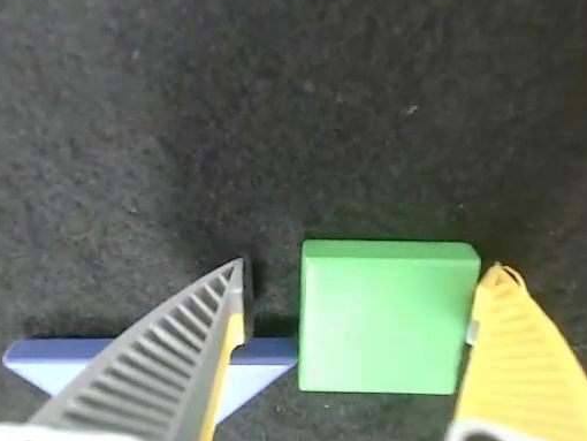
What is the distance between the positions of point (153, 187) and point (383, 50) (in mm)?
53

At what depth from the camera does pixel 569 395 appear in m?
0.090

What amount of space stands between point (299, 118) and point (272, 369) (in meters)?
0.062

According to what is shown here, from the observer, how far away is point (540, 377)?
0.308 ft

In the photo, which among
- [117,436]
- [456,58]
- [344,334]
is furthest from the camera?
[344,334]

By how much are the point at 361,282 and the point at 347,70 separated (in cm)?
4.5

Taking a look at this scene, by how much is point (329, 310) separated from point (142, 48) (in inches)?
2.61

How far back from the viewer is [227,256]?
11.7 centimetres

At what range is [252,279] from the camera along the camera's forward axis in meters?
0.121

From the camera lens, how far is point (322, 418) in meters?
0.140

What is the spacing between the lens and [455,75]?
3.83 inches

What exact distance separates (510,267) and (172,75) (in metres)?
0.083

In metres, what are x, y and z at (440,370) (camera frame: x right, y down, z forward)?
(0.034, 0.034, 0.124)

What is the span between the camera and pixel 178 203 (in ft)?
0.358

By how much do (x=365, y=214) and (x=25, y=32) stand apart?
0.244ft

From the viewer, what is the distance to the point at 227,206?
10.9 centimetres

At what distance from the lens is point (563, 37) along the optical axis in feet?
0.310

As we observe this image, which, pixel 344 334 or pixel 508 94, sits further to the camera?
pixel 344 334

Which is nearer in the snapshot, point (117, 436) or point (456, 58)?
point (117, 436)

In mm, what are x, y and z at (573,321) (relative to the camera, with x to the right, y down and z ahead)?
(64, 23, 124)

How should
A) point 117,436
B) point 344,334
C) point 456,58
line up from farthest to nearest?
point 344,334 > point 456,58 > point 117,436

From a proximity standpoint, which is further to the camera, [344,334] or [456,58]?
[344,334]

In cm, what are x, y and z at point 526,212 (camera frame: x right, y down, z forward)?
(4.8, -0.2, 11.1)
